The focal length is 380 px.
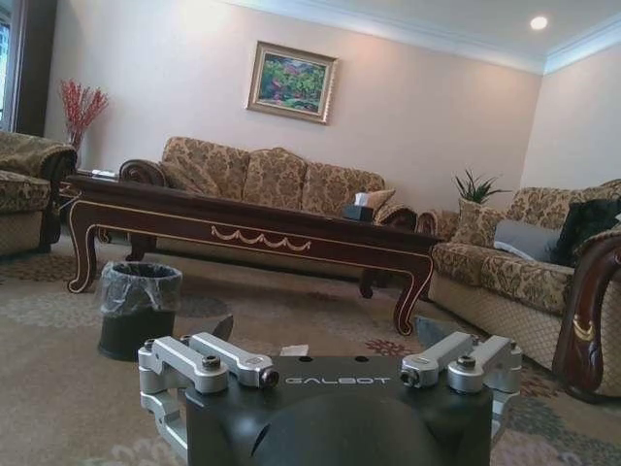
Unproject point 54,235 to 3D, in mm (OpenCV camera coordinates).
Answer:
(-1518, -1, 2276)

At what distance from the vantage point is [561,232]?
6.433ft

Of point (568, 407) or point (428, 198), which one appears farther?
point (428, 198)

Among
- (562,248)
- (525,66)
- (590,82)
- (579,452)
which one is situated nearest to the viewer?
(579,452)

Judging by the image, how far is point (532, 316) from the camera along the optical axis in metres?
1.707

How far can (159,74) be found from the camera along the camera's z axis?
353.5 centimetres

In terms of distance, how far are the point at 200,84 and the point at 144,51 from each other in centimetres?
57.9

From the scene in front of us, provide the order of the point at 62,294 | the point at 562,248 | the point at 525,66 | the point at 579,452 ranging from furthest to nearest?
the point at 525,66
the point at 562,248
the point at 62,294
the point at 579,452

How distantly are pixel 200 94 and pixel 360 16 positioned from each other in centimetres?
174.4

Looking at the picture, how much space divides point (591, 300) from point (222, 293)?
1.649 meters

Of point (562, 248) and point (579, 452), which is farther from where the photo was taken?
point (562, 248)

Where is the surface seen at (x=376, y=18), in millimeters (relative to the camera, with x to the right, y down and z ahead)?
(700, -2139, 3721)

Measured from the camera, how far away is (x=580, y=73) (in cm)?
351.4

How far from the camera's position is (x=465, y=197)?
3730 mm

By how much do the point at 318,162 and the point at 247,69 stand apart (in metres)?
1.115

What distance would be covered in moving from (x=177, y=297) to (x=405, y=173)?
3.145 m

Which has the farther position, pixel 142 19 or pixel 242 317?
pixel 142 19

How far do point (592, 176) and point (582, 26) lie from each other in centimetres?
140.0

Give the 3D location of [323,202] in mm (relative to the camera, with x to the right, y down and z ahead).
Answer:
(160, -302, 3469)

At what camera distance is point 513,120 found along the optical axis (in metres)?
3.989

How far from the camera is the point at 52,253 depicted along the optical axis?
2253 mm

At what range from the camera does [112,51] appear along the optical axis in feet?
11.374

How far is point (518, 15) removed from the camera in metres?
3.375
